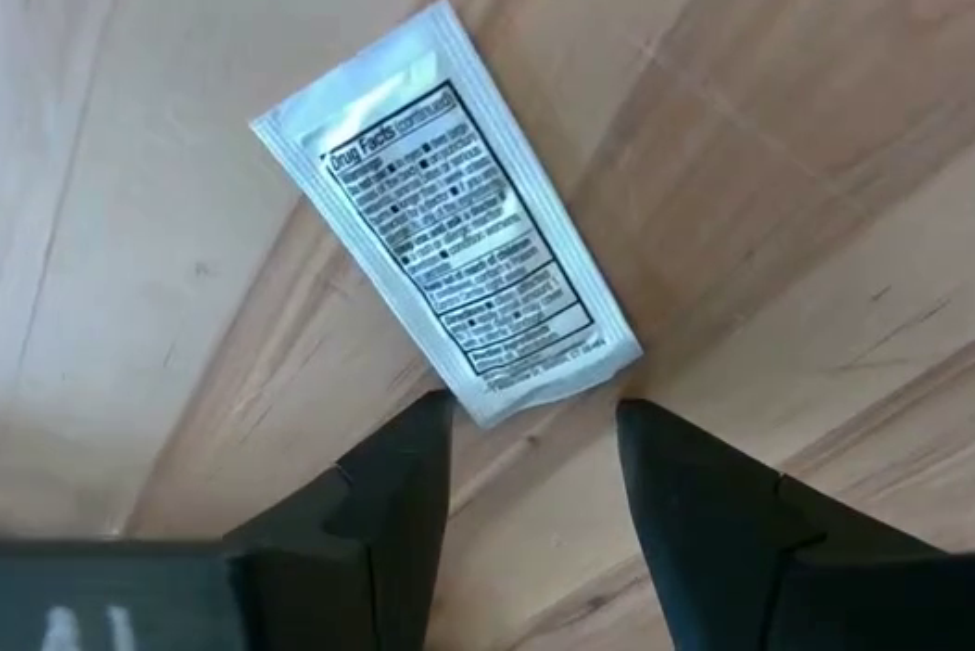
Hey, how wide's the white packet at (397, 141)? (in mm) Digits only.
29
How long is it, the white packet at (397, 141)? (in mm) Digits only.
60
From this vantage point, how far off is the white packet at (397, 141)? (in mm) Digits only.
76
